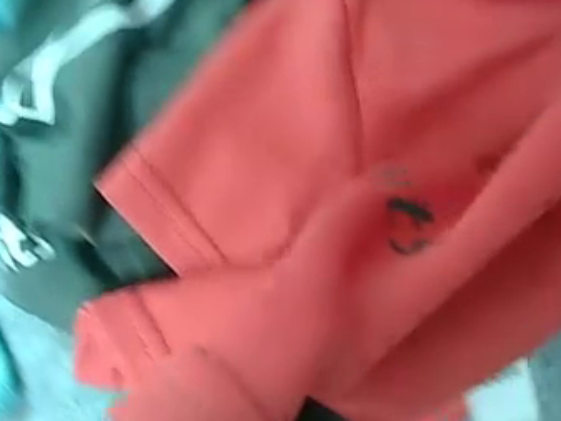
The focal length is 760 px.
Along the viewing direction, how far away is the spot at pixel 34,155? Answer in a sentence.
Measured from the camera, the spot at pixel 34,155 is 237 millimeters away.
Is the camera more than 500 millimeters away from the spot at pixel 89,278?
nope
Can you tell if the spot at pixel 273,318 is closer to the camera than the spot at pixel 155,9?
yep
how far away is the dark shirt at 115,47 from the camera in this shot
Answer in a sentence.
The dark shirt at 115,47 lies at roughly 228 millimeters from the camera.
